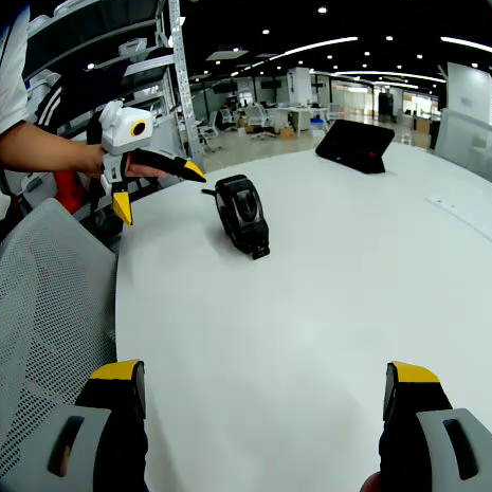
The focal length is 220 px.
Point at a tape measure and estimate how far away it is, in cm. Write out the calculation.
Pixel: (243, 216)
Opposite edges: (222, 179), (266, 255)
Size in pixels = sqrt((266 - 222)**2 + (255 - 179)**2) = 88 px
Physical size ~ 11.0 cm
Depth = focal length * physical size / size in pixels = 220 * 11.0 / 88 = 27.5 cm
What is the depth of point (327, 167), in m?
0.531
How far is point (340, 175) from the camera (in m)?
0.484
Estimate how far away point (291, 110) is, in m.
4.092
